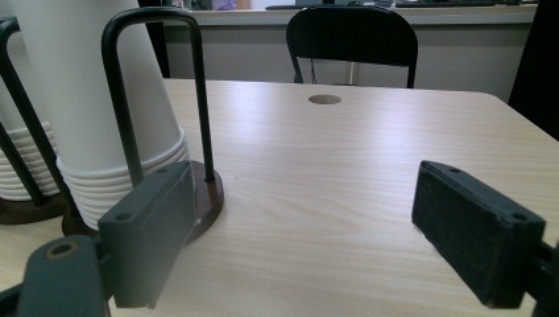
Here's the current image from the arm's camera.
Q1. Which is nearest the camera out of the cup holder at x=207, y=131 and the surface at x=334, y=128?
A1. The nearer one is the cup holder at x=207, y=131.

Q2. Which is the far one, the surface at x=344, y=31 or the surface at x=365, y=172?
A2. The surface at x=344, y=31 is the more distant one.

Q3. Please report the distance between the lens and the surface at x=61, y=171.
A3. I'd estimate 6.4 in.

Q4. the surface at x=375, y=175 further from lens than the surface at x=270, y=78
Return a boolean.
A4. false

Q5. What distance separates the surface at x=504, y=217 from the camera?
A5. The depth is 2.5 in.

